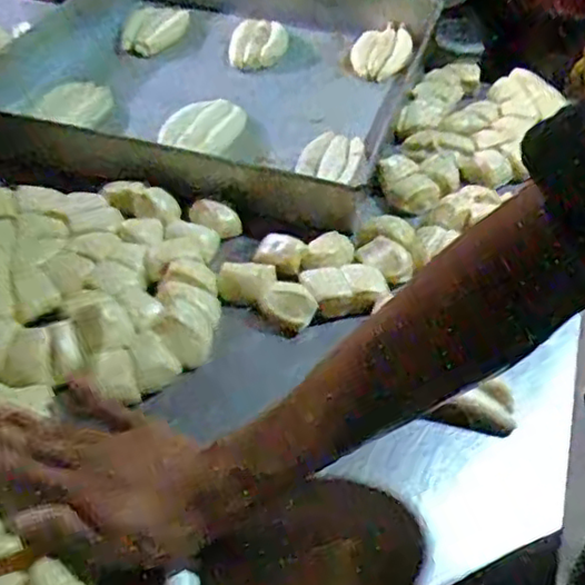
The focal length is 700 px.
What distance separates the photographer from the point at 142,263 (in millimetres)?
617

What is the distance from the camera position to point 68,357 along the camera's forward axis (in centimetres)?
54.6

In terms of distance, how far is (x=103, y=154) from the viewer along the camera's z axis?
0.691 meters

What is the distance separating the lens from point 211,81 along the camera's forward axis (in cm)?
90.2

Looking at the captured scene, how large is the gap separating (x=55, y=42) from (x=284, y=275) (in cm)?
51.2

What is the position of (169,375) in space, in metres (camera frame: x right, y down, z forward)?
(-0.095, 0.064, 0.546)

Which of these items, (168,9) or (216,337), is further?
(168,9)

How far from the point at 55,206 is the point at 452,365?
0.438 metres

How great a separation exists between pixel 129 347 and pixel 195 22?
23.69 inches

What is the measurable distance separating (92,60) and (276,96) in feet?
0.890

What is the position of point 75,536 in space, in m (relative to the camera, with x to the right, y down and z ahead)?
(-0.128, 0.144, 0.413)

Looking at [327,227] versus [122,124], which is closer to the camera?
[327,227]

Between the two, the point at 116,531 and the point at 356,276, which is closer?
the point at 116,531

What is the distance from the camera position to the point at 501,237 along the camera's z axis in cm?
37.3

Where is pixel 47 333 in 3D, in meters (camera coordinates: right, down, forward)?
(-0.192, 0.032, 0.560)

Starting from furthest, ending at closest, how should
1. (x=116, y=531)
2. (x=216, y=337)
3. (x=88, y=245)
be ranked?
(x=88, y=245)
(x=216, y=337)
(x=116, y=531)

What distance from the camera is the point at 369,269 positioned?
24.74 inches

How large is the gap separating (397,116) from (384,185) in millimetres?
144

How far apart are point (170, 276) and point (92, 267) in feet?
0.216

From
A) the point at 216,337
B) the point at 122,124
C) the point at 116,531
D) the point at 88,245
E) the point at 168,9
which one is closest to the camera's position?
the point at 116,531

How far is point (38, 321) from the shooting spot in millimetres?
571

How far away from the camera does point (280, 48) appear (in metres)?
0.945

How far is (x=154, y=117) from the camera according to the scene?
2.873 feet
